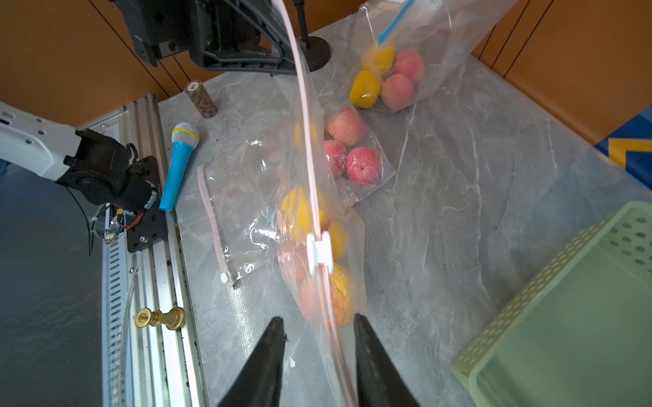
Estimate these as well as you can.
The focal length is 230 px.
jaws-to-yellow fruit seen at (365,89) translation ... right by 8.7cm, then up by 6.6cm, then forward by 42.6cm
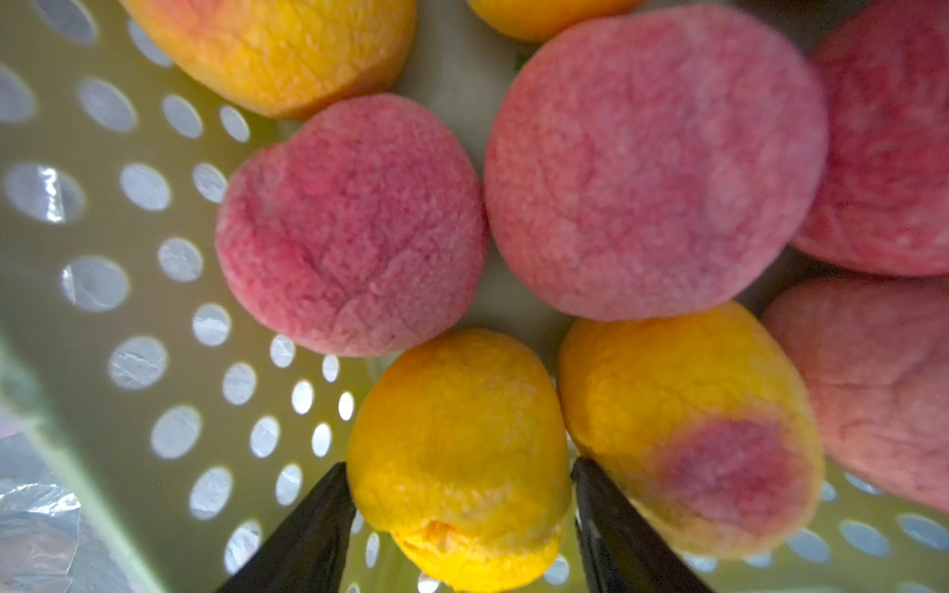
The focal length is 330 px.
jaws-to-pale perforated plastic basket seen at (189,421) translation ... left by 5.5cm, then up by 3.7cm, then back by 1.5cm
